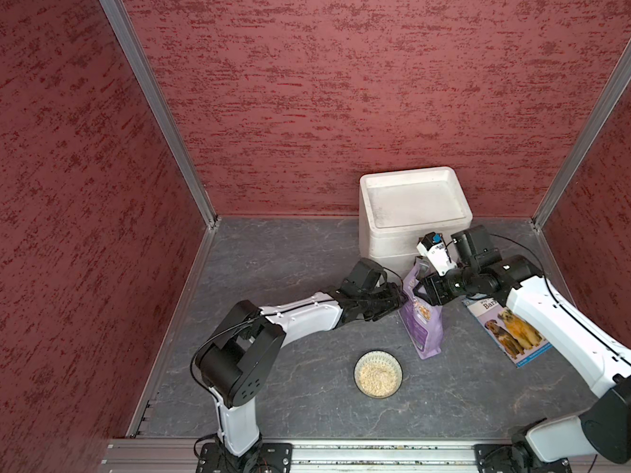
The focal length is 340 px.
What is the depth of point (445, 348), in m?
0.93
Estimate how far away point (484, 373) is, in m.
0.89
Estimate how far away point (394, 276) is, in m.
0.80
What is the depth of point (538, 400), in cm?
84.8
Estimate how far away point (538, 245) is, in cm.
118.6
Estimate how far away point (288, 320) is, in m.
0.54
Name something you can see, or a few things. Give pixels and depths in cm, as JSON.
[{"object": "white patterned breakfast bowl", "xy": [377, 373], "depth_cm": 82.4}, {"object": "purple oats bag", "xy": [421, 319], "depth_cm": 82.7}, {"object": "dog picture book", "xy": [503, 323], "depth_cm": 96.8}, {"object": "white foam box stack", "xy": [396, 209], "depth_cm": 93.4}]
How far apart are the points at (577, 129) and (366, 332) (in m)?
0.85
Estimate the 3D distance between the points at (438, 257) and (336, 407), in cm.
43.9
